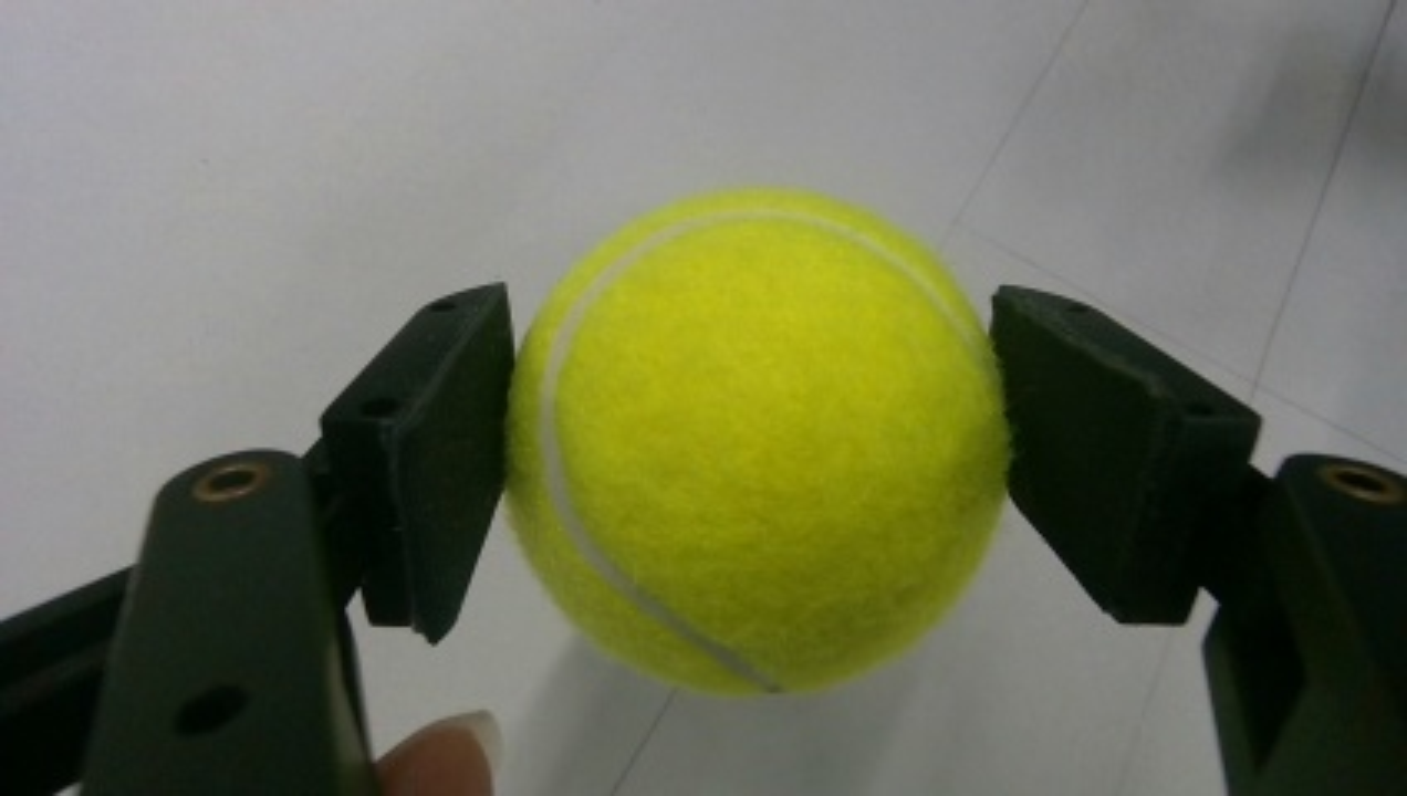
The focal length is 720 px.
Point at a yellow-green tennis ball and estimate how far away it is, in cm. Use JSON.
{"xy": [758, 422], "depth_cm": 8.4}
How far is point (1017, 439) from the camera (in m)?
0.101
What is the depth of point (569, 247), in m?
0.199
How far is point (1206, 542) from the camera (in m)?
0.078
